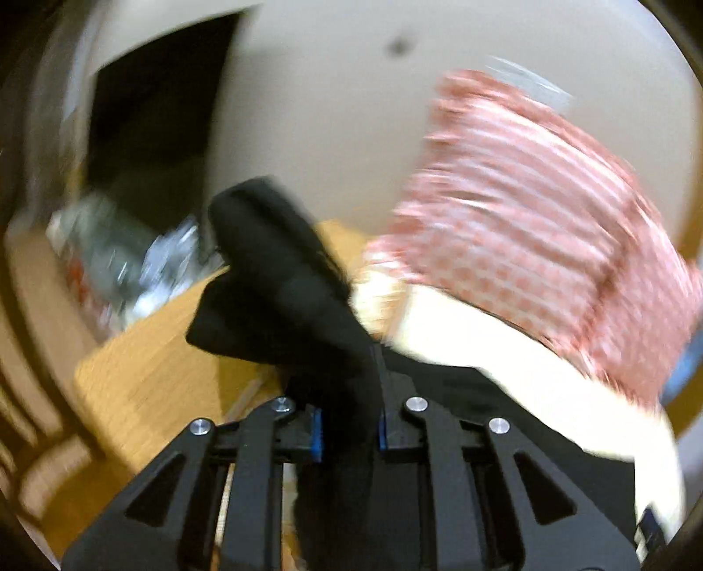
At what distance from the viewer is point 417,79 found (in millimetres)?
454

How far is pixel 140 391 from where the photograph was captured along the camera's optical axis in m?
0.169

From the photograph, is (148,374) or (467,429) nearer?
(467,429)

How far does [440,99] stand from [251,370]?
0.605 meters

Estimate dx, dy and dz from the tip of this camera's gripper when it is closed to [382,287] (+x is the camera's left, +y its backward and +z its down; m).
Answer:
(-0.050, -0.298, -0.034)

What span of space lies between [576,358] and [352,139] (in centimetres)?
69.2

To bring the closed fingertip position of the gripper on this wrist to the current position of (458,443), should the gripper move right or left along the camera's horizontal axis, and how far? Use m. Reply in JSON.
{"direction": "right", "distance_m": 0.028}

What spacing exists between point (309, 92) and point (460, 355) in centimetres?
66.9

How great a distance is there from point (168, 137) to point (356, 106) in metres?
0.514

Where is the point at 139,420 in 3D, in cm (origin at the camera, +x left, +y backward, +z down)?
(17.2, -14.9, 10.8)

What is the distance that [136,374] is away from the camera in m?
0.179

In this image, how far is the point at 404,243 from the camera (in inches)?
20.85

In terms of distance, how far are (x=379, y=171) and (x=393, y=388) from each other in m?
0.583

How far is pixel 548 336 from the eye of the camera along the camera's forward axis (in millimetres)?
422

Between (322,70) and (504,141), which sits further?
(322,70)

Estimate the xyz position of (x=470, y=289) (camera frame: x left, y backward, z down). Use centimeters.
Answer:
(-21.8, -46.1, 0.4)

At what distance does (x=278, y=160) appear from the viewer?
661 mm

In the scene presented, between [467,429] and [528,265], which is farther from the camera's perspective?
[528,265]

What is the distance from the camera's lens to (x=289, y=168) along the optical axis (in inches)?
25.96

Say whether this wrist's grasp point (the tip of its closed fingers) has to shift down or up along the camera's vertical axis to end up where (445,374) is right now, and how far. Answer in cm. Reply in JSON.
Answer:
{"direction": "down", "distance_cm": 6.0}

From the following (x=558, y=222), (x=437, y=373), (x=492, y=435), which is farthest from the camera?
(x=558, y=222)

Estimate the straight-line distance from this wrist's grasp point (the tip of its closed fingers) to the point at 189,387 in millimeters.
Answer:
164

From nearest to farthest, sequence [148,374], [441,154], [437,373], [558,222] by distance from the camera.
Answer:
1. [148,374]
2. [437,373]
3. [558,222]
4. [441,154]

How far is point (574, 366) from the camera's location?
1.281 ft

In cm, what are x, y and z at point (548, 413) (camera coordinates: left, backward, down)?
(-28.4, -27.9, 18.1)

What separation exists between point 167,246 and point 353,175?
492 millimetres

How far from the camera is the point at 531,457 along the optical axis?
0.161ft
